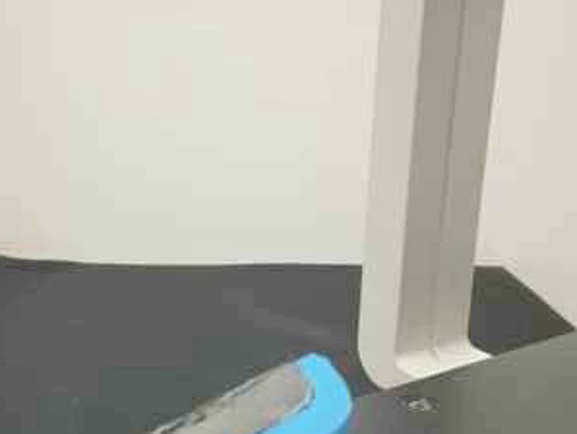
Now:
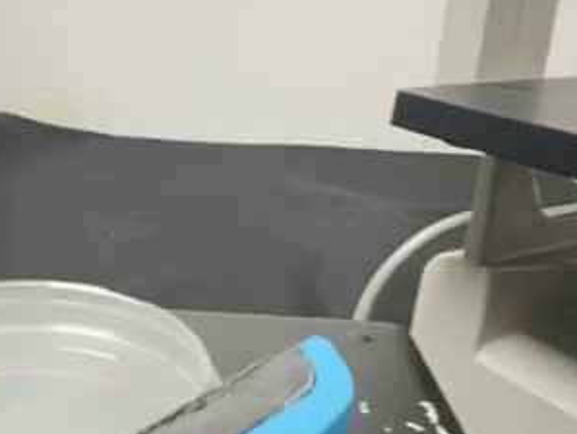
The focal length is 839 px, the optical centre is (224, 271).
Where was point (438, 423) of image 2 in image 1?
out of view
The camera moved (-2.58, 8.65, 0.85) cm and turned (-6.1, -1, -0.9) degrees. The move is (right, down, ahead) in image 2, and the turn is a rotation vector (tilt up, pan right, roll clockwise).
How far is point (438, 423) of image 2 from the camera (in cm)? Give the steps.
Match in image 1: out of view, so can't triangulate
Depth ≈ 19.8 cm
